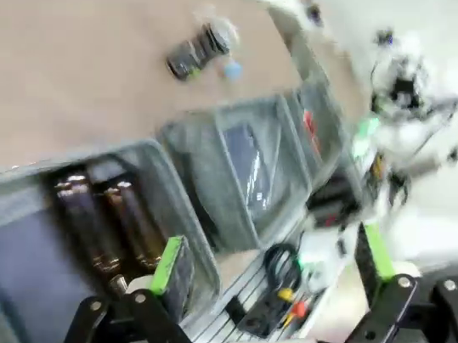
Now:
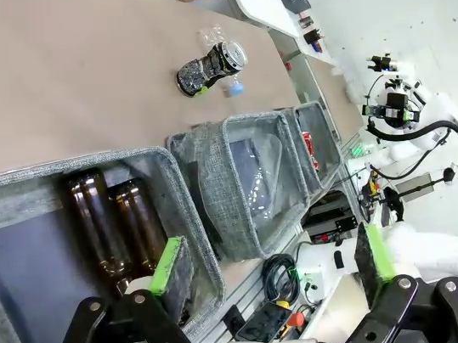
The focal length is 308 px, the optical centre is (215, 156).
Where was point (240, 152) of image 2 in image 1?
[237, 137]
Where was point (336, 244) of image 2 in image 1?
[341, 229]
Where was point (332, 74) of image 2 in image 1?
[335, 50]
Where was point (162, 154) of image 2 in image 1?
[153, 146]
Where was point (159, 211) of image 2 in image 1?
[151, 204]
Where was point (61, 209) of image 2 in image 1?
[51, 206]
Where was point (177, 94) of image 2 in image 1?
[168, 78]
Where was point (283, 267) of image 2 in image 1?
[287, 252]
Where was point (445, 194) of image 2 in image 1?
[452, 174]
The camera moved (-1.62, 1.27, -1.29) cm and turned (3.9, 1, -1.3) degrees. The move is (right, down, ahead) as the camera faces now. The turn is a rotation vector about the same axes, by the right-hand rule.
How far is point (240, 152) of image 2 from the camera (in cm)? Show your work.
Match in image 1: (237, 137)
Lens distortion: small
Without the rotation = (237, 137) rotated by (-3.9, -1, 1.3) degrees = (232, 158)
Disparity in x = 232 − 240 = -8 px, too small to triangulate
Depth ≈ 63.7 cm
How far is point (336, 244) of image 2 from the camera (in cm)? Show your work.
Match in image 1: (341, 229)
Lens distortion: too large to triangulate
Depth ≈ 87.6 cm
